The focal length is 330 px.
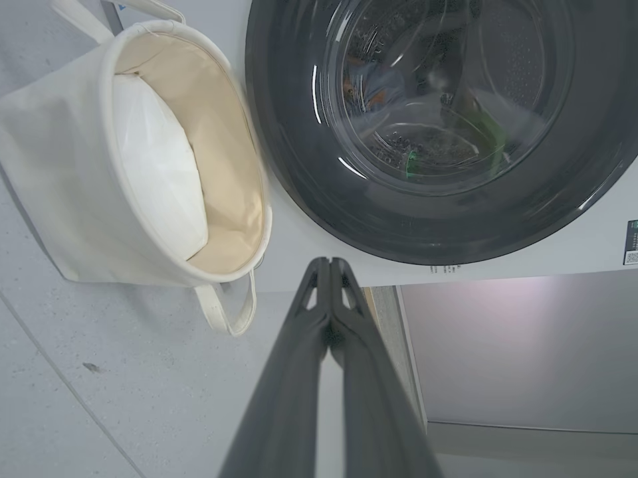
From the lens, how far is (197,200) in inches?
15.43

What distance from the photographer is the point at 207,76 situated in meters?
0.327

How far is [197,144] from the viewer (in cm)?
38.0

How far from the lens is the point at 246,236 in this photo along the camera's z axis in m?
0.406

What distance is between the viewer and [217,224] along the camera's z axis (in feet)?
1.370

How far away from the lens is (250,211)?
1.343 feet

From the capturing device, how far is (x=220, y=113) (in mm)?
362
